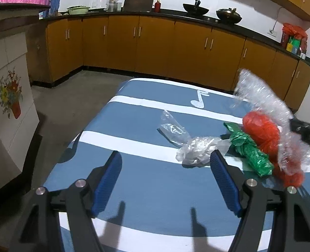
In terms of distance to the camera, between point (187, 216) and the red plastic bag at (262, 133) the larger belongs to the red plastic bag at (262, 133).
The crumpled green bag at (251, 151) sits 8 inches from the camera.
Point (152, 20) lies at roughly 49 inches from the camera.
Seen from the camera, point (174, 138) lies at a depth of 9 inches.
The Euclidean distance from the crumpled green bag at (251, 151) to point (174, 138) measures 5 inches.
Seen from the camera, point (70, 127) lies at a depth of 37 inches.
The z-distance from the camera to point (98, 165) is 7 inches.
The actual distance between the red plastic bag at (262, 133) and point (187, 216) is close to 8 inches.
